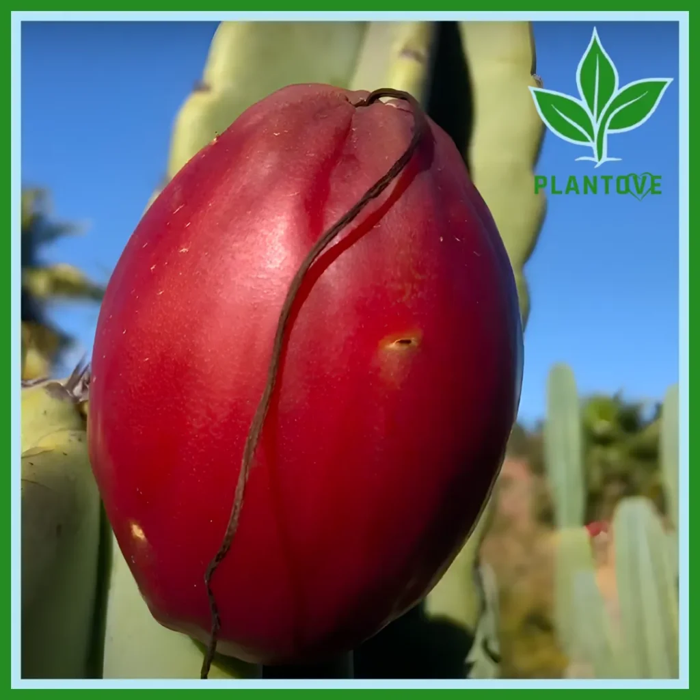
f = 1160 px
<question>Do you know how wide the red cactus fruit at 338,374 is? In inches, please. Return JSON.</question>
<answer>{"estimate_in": 1.9}</answer>
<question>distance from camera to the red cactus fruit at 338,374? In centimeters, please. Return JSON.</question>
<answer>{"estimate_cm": 12.6}</answer>
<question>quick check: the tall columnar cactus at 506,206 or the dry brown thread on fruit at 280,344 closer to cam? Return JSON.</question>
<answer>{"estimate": "dry brown thread on fruit"}</answer>
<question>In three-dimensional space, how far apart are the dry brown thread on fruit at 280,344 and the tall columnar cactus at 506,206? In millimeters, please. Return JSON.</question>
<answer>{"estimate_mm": 68}</answer>
